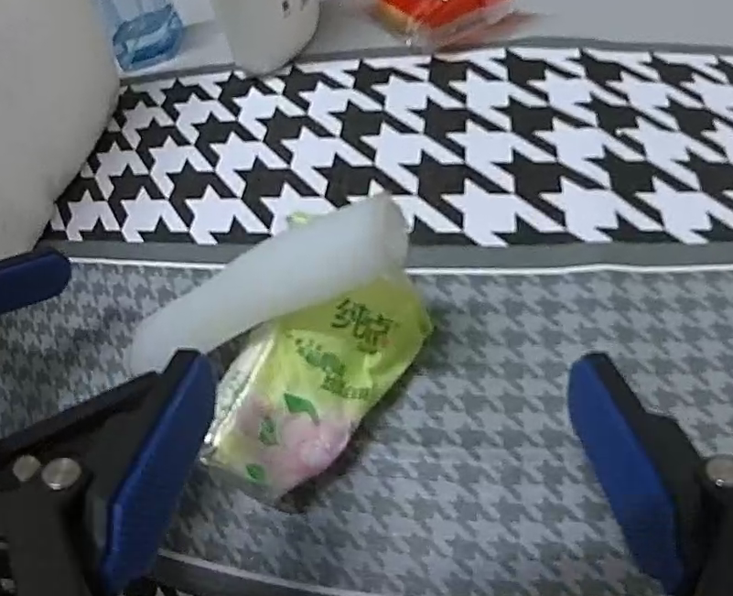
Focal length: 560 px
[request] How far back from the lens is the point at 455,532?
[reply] Roughly 5.4 in
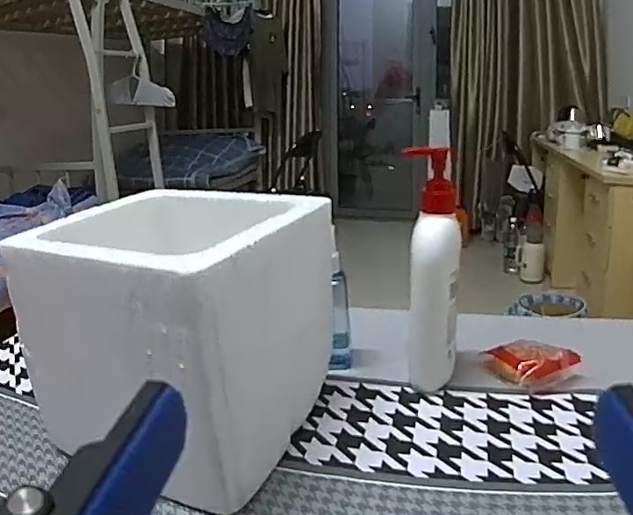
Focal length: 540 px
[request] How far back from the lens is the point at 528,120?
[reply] Roughly 137.1 in
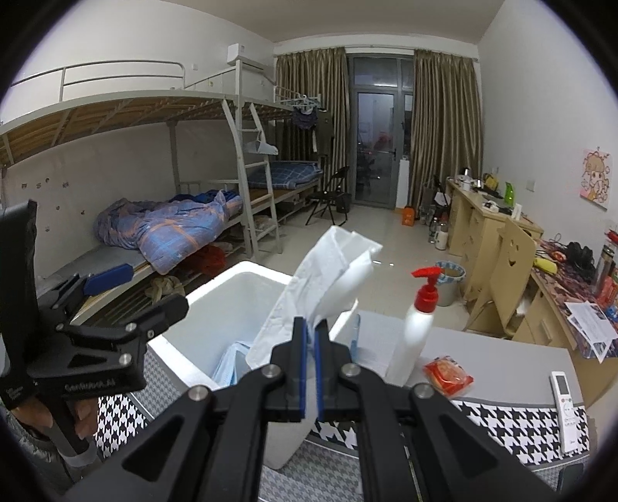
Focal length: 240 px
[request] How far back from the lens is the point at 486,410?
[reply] Roughly 9.3 in
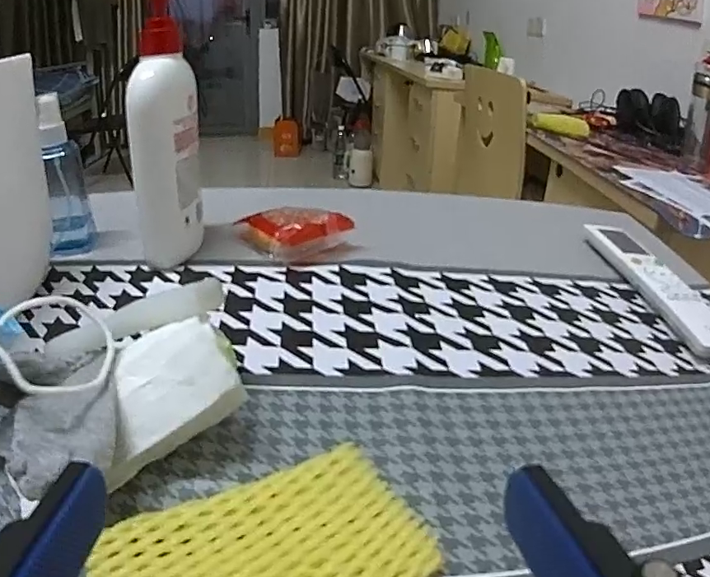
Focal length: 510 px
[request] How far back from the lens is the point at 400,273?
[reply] Roughly 13.6 in
